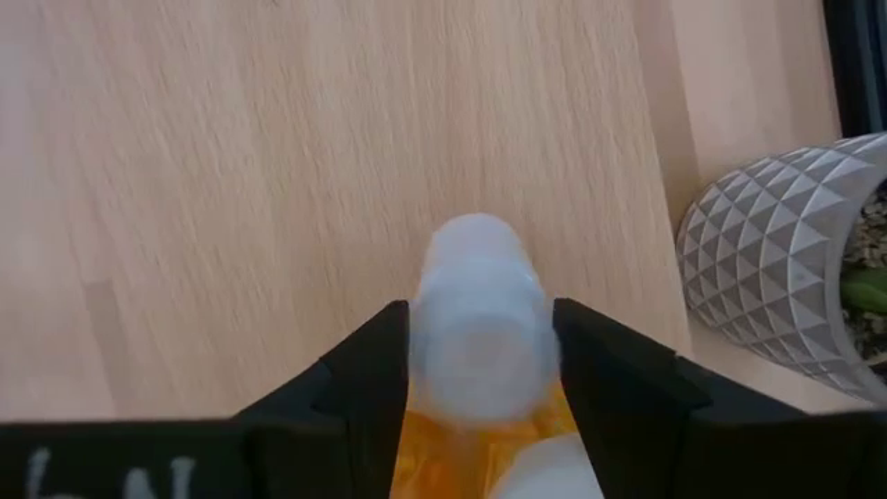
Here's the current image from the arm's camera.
What distance is the white-capped bottle at (478, 326) from the robot's fingertips? 1.6 centimetres.
